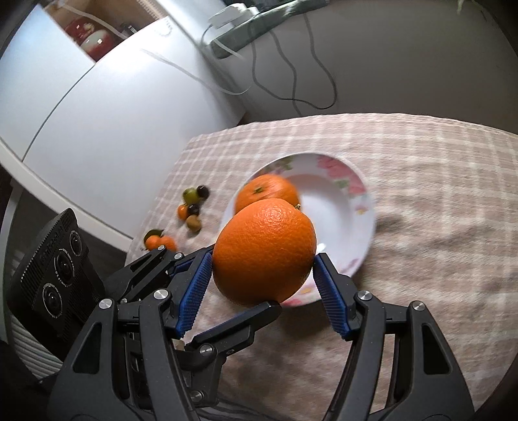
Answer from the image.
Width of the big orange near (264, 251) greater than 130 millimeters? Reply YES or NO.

NO

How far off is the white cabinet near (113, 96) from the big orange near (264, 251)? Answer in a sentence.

Taking depth into account, the big orange near (264, 251) and the white cabinet near (113, 96) are 555 millimeters apart.

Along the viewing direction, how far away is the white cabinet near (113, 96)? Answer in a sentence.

The camera's distance to the white cabinet near (113, 96) comes out to 354 millimeters.

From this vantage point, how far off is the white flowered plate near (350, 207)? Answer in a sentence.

The distance from the camera to the white flowered plate near (350, 207) is 186 millimeters.

